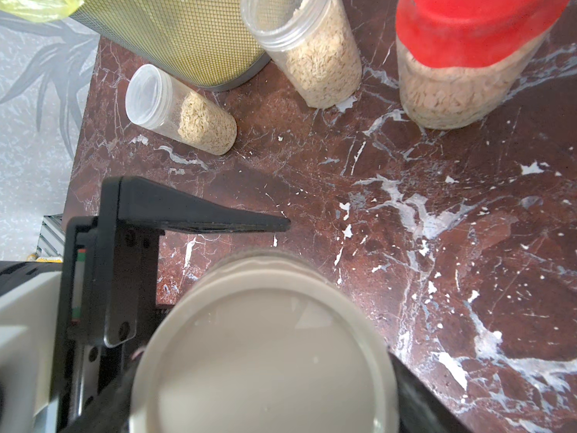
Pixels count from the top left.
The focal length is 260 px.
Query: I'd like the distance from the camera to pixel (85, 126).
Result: 50.3 cm
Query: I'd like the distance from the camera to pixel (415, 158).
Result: 24.8 cm
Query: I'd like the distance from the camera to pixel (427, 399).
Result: 7.4 cm
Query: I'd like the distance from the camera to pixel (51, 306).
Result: 10.1 cm
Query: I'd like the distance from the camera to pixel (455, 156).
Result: 23.5 cm
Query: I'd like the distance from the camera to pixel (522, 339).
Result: 21.4 cm
